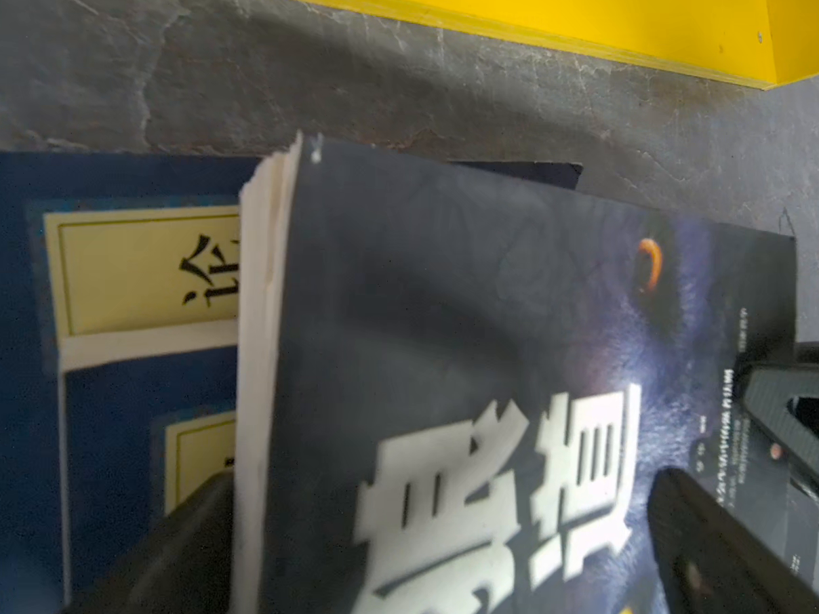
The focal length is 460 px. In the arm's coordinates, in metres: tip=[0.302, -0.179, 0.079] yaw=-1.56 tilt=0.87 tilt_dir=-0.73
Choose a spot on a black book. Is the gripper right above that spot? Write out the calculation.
Black book: at (495, 335)
Going straight down, the gripper lands at: (434, 504)
Error right in the image ≈ 0.012 m
Error up in the image ≈ 0.032 m
Image right, in the arm's axes = (cos(yaw), sin(yaw)) = (cos(-1.56), sin(-1.56)) = (0.011, -1.000)
Image up, in the arm's axes = (-sin(yaw), cos(yaw)) = (1.000, 0.011)
Move = error right * image right + error up * image up = 0.012 * (0.011, -1.000) + 0.032 * (1.000, 0.011) = (0.032, -0.012) m
Target = tip + move = (0.302, -0.179) + (0.032, -0.012) = (0.334, -0.191) m
Length of the move = sqrt(0.032^2 + (-0.012)^2) = 0.034 m
Lined up (within 0.02 m)? 0.034 >= 0.02, so no
